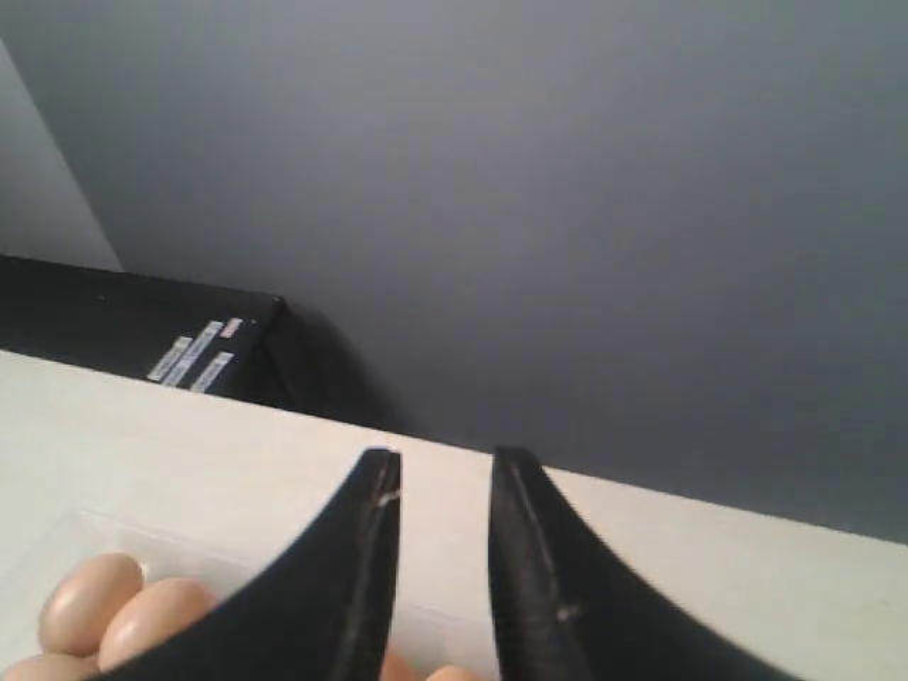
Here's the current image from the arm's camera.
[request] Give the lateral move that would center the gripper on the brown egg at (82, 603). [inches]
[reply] left: 7.3
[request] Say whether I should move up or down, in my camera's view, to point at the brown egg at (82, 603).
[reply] down
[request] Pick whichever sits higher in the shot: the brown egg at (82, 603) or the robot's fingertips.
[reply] the robot's fingertips
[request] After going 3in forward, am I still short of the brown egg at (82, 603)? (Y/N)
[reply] Y
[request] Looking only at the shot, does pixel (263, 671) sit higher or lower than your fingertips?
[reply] lower
